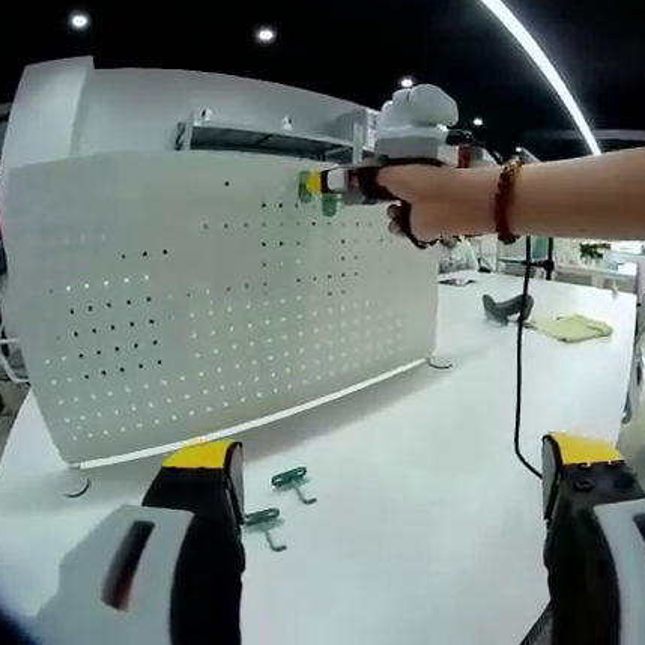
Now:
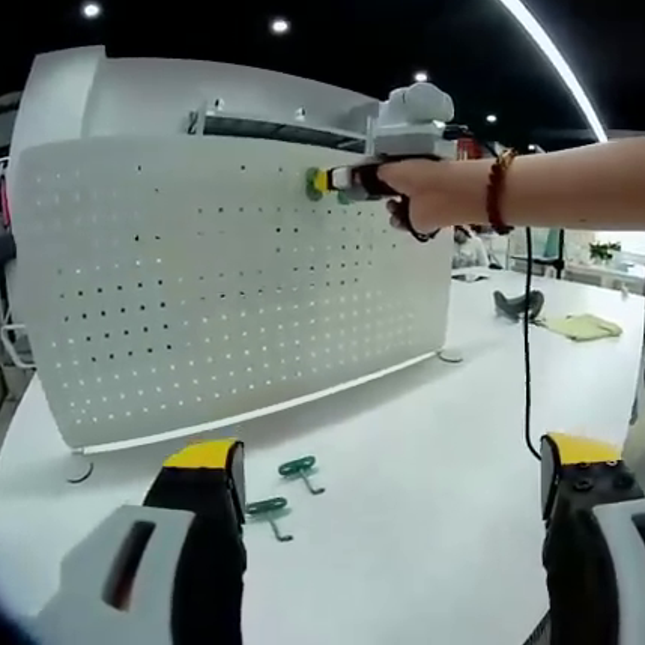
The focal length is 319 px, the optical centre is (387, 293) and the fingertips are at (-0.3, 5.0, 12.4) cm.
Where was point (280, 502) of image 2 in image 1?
[273, 513]
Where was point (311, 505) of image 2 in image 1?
[304, 515]
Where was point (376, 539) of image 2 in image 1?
[369, 546]
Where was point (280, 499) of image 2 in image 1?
[273, 510]
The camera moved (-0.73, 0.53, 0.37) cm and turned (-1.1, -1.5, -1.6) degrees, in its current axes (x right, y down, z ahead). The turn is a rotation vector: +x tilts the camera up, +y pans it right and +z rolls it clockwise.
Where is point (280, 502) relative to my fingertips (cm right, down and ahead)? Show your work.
Same point in image 1: (273, 513)
Lens distortion: too large to triangulate
Depth ≈ 24.5 cm
Right of the camera ≈ -10.2 cm
Down from the camera ≈ 20.0 cm
From the fingertips = (right, down, depth) - fingertips = (-10.2, 20.0, 24.5) - (-0.3, 5.0, 12.4) = (-9.9, 15.0, 12.1) cm
Would closing now pinch that exact spot? no
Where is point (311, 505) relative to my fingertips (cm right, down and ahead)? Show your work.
Same point in image 1: (304, 515)
Lens distortion: too large to triangulate
Depth ≈ 26.1 cm
Right of the camera ≈ -7.5 cm
Down from the camera ≈ 21.3 cm
From the fingertips = (right, down, depth) - fingertips = (-7.5, 21.3, 26.1) - (-0.3, 5.0, 12.4) = (-7.2, 16.3, 13.7) cm
Would closing now pinch that exact spot? no
